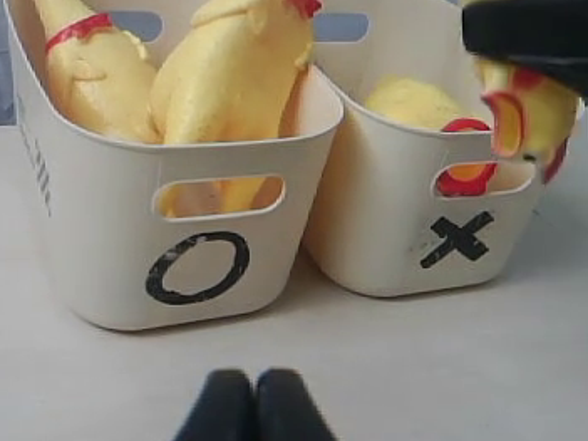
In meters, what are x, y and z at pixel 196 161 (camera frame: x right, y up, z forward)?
(-0.052, 0.031, 0.435)

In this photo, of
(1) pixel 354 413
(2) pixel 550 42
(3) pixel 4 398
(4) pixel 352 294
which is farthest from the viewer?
(4) pixel 352 294

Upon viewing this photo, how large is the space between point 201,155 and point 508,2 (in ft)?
0.571

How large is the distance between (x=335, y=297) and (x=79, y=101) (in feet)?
0.728

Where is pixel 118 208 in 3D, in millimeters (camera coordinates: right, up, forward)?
(-97, 6, 447)

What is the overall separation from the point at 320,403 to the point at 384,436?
0.041 m

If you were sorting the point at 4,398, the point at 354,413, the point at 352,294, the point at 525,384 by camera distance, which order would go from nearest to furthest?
1. the point at 4,398
2. the point at 354,413
3. the point at 525,384
4. the point at 352,294

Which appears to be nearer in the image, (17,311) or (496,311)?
(17,311)

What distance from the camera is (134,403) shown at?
470mm

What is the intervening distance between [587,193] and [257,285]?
384mm

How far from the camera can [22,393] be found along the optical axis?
0.461 meters

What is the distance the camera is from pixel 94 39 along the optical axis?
55.6cm

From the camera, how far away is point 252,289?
20.81 inches

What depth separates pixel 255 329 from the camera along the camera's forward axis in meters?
0.539

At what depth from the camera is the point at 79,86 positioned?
54.5 cm

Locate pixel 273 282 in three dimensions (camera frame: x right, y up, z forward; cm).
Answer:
(-1.3, -4.0, 53.8)

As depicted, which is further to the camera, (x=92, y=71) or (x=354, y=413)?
(x=92, y=71)

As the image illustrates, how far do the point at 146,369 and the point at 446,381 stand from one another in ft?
0.623

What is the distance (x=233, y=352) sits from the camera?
517mm

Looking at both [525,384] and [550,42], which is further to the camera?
[525,384]

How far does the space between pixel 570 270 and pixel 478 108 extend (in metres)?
0.146

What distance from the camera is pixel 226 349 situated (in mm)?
518

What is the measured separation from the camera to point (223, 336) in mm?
528
